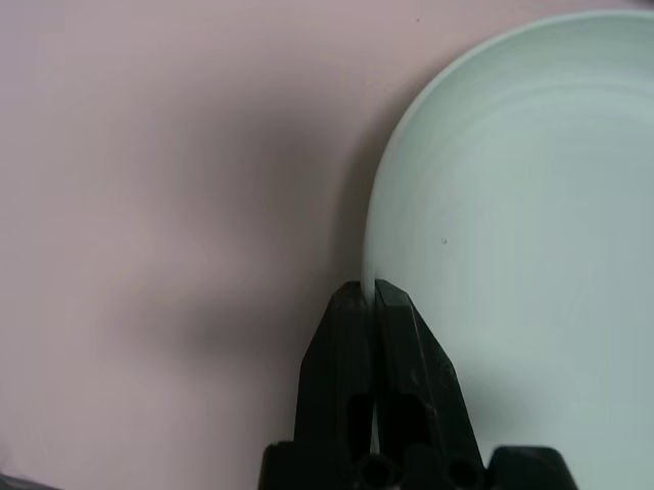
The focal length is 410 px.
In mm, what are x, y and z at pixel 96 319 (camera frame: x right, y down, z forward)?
(-81, 26, 139)

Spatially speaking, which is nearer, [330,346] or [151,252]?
[330,346]

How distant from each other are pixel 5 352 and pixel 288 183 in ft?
0.379

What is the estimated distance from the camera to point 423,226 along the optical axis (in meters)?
0.127

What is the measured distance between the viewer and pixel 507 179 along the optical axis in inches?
5.09

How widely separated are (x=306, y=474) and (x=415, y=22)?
148mm

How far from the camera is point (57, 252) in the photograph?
139 mm

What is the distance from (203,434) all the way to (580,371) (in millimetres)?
129

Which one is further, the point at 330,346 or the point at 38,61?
the point at 38,61

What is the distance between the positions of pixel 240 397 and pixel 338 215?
2.85 inches

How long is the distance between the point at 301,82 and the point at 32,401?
14.7 cm

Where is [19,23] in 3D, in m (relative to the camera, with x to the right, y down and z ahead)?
(-0.108, -0.077, 0.141)

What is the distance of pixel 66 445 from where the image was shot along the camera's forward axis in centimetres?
14.0

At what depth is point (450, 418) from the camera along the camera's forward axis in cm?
6.9

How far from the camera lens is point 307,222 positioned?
142 millimetres

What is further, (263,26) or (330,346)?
(263,26)

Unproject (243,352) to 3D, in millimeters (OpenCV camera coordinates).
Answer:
(-30, 38, 141)

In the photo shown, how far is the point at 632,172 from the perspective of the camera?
0.132 m

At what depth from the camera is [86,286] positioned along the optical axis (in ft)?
0.457

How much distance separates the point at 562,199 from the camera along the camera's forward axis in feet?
0.429

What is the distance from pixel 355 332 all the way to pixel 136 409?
97mm
